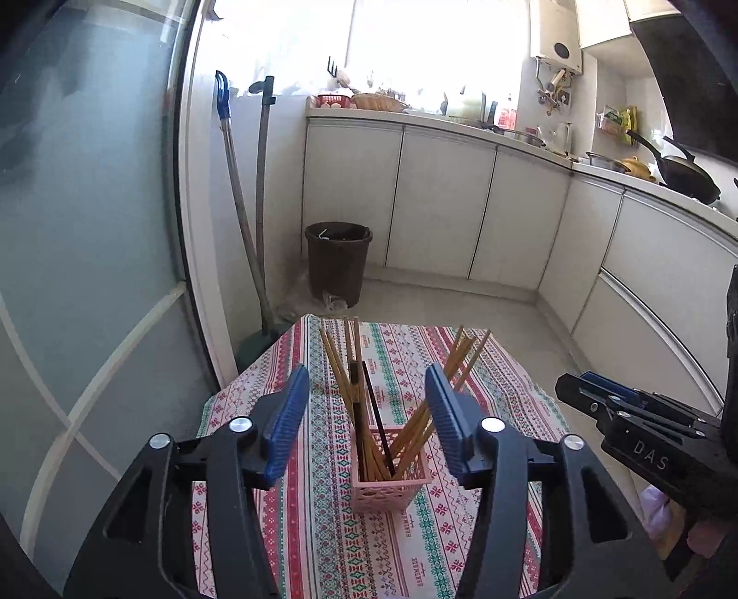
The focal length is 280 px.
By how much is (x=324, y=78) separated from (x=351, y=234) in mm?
829

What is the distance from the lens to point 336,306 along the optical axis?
3.402ft

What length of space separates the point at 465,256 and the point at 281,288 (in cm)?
81.2

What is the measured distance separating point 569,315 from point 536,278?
31.6 centimetres

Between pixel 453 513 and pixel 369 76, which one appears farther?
pixel 369 76

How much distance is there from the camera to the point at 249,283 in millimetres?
755

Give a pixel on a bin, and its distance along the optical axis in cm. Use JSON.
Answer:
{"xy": [337, 262], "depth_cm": 100.3}

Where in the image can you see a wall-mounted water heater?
(556, 41)

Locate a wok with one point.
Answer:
(687, 177)

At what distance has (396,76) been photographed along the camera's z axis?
1.309m

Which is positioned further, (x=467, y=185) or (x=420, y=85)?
(x=420, y=85)

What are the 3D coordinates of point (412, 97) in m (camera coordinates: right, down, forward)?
(0.259, -1.208, 1.357)

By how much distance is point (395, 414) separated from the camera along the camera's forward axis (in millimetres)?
423

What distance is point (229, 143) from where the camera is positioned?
450 millimetres

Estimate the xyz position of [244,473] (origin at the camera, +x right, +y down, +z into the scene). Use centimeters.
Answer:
(-3.4, 4.7, 6.1)

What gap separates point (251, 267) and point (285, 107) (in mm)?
613

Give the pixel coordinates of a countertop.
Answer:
(555, 154)

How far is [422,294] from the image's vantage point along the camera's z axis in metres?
1.301

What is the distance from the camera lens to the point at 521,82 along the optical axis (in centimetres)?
115.6

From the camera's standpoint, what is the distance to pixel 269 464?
68 mm

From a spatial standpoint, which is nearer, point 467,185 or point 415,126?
point 415,126
